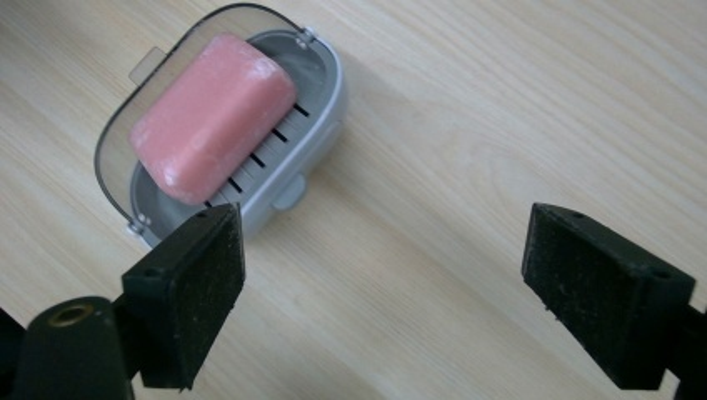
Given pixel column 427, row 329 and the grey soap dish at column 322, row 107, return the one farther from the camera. Looks like pixel column 427, row 329.
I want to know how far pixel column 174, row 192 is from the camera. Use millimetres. It's roughly 163 millimetres from the lens.
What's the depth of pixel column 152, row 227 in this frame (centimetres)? 17.5 centimetres, roughly.
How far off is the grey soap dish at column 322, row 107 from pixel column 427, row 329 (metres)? It comes to 0.138 metres.
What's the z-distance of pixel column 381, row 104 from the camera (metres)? Close to 0.220 metres.
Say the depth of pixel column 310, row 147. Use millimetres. Estimated at 182 millimetres.
